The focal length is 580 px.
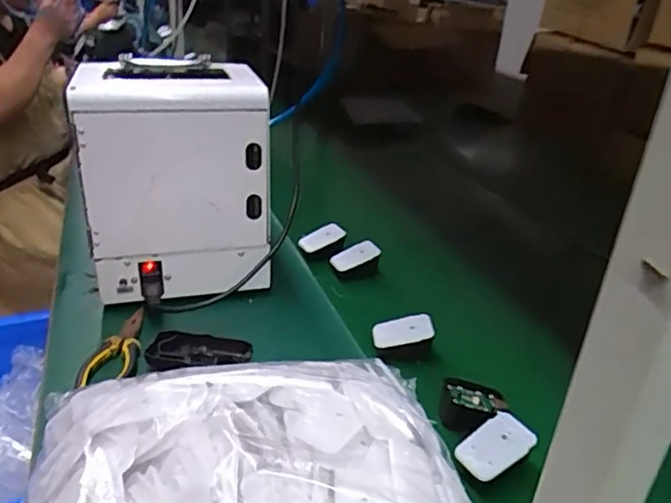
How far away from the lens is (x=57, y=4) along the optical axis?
4.206 ft

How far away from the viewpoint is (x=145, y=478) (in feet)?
1.439

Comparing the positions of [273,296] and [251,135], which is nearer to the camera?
[251,135]

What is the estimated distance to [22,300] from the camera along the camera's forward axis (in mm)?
1494

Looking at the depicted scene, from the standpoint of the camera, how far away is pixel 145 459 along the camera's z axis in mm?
453

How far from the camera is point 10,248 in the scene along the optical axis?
4.766ft

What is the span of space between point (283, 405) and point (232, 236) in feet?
0.969

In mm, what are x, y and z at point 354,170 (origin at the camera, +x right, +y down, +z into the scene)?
(62, -265, 1888)

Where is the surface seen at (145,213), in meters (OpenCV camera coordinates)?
(-0.230, -0.046, 0.695)

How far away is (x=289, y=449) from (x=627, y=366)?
0.271 m

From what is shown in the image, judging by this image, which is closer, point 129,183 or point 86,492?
point 86,492

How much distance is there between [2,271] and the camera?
1489mm

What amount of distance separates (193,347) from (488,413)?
1.054ft

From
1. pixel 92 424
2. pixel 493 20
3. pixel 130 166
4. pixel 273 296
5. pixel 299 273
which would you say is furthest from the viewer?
pixel 493 20

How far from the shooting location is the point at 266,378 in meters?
0.515

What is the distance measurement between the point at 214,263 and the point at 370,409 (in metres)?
0.340

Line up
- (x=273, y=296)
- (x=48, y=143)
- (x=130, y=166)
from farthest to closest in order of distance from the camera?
(x=48, y=143) > (x=273, y=296) > (x=130, y=166)

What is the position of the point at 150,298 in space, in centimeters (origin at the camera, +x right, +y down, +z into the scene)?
(-22.7, 5.8, 70.5)

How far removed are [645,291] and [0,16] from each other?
63.27 inches

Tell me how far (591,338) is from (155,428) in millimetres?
341

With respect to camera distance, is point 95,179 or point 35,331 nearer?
point 95,179

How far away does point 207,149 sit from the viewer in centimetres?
67.2

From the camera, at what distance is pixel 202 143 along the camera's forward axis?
66.5 centimetres
